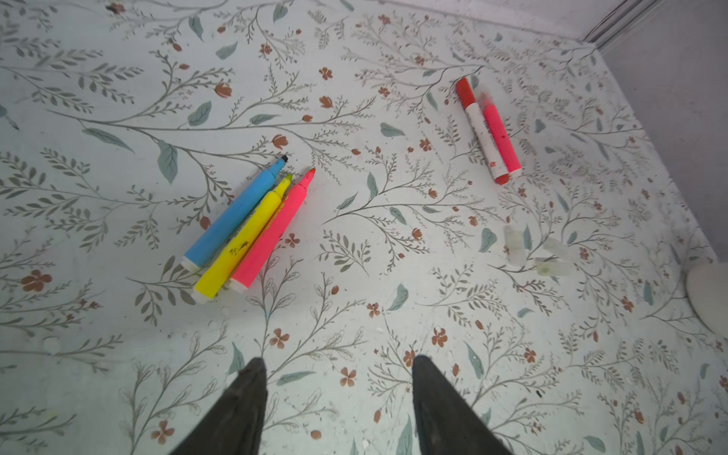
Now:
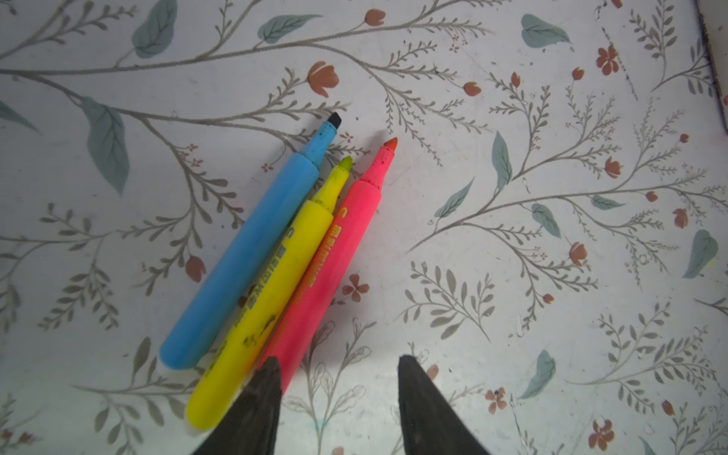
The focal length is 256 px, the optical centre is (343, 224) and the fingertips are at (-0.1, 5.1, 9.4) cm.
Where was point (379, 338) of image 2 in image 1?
[305, 268]
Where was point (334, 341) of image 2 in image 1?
[279, 267]
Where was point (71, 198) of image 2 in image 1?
[145, 183]
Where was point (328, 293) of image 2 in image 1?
[277, 237]
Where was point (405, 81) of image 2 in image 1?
[322, 146]
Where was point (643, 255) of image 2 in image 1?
[454, 238]
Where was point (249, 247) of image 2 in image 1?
[235, 211]
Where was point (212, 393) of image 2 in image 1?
[212, 277]
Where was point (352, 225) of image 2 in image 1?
[291, 205]
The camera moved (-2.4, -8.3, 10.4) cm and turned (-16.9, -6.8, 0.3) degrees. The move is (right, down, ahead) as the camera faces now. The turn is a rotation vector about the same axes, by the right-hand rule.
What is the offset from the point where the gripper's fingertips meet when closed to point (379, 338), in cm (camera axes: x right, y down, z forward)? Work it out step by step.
Match in image 1: (305, 268)
Lens distortion: small
Corrected for the turn = (305, 268) rotated by (16.9, 6.8, -0.3) degrees = (336, 192)
Shift in y = 192 - 338 = -146 px
Pixels from centre = 192 - 224 = -32 px
Depth = (focal length * move down - pixels from centre * move ahead) / shift = (256 * (-8.3) - (-32) * 10.4) / (-146) = (-2124.8 - (-332.8)) / (-146) = -1792 / (-146) = 12.3 cm
Right of the camera: about 1.8 cm
Down from the camera: about 5.1 cm
From the fingertips = (right, down, depth) - fingertips = (1.8, 5.1, 12.3) - (-0.1, 5.1, 9.4) = (1.9, 0.0, 2.9) cm
Between the fingers? no
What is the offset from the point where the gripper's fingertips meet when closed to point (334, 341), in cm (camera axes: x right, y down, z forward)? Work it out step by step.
Match in image 1: (279, 267)
Lens distortion: small
Corrected for the turn = (279, 267) rotated by (16.9, 6.8, -0.3) degrees = (311, 191)
Shift in y = 191 - 341 = -150 px
Pixels from centre = 191 - 224 = -33 px
Depth = (focal length * move down - pixels from centre * move ahead) / shift = (256 * (-8.3) - (-33) * 10.4) / (-150) = (-2124.8 - (-343.2)) / (-150) = -1781.6 / (-150) = 11.9 cm
Right of the camera: about -0.4 cm
Down from the camera: about 5.1 cm
From the fingertips = (right, down, depth) - fingertips = (-0.4, 5.1, 11.9) - (-0.1, 5.1, 9.4) = (-0.3, 0.0, 2.5) cm
Between the fingers? no
